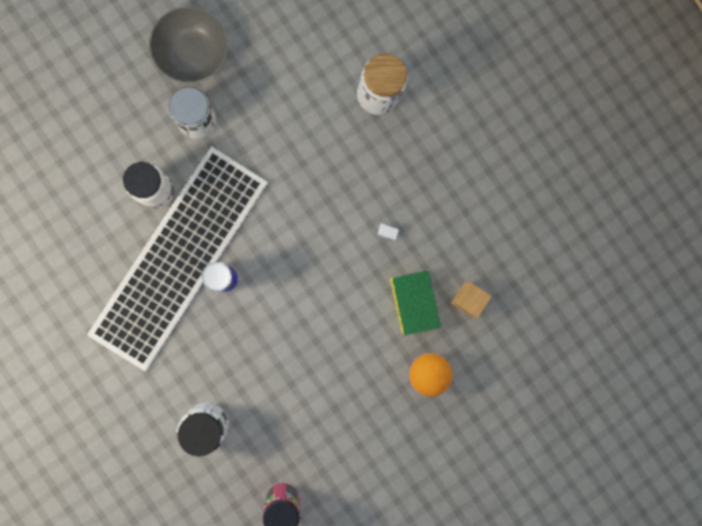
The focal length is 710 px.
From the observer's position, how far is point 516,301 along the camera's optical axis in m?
1.433

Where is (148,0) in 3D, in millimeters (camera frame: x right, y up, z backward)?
(-403, 521, -1409)

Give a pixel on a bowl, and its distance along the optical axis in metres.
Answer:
[188,44], 1.406 metres

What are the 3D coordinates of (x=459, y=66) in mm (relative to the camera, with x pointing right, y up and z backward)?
(222, 399, -1448)

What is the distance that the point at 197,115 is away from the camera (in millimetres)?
1295

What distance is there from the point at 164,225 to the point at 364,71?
1.583 feet

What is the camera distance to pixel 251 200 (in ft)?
4.563

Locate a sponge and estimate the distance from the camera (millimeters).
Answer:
[415,303], 1389 millimeters

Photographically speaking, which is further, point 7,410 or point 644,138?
point 644,138

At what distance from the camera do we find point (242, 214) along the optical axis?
1388 mm

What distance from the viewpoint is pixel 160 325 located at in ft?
4.474

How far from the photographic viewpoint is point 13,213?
1.370m

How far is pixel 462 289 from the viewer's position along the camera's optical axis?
1.402m

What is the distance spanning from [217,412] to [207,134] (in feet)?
1.756

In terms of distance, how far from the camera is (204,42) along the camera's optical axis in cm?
140.9

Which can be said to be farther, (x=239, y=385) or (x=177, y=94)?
(x=239, y=385)

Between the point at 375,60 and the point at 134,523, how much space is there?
986 millimetres

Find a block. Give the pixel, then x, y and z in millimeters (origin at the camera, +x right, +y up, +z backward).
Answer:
(470,300), at (232, -72, -1376)

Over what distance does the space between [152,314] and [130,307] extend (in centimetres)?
4.4

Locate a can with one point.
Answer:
(219, 278)
